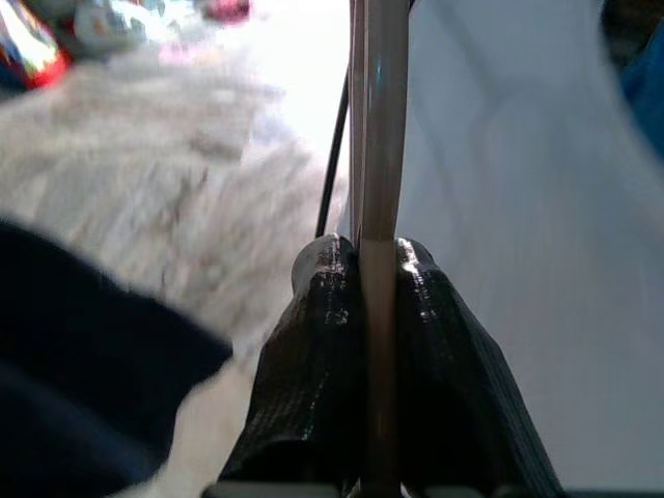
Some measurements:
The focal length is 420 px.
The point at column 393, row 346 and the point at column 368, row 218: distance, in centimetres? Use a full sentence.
Taking depth into account, the point at column 393, row 346 and the point at column 368, row 218 are 2.3 centimetres apart.
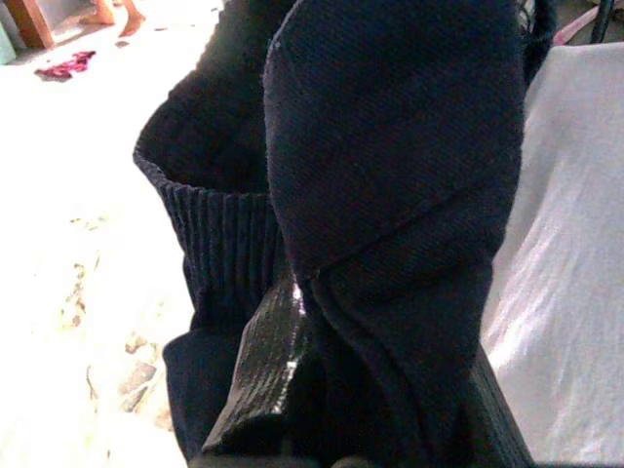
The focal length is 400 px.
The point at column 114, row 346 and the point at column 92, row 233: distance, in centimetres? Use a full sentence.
Taking depth into account, the point at column 114, row 346 and the point at column 92, row 233 are 36.5 centimetres apart.
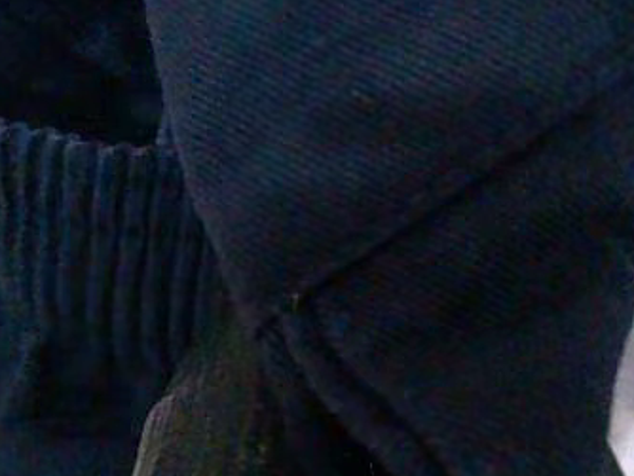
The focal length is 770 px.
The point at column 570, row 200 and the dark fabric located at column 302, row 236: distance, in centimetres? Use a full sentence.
Taking depth into account, the point at column 570, row 200 and the dark fabric located at column 302, row 236 are 2.0 centimetres apart.
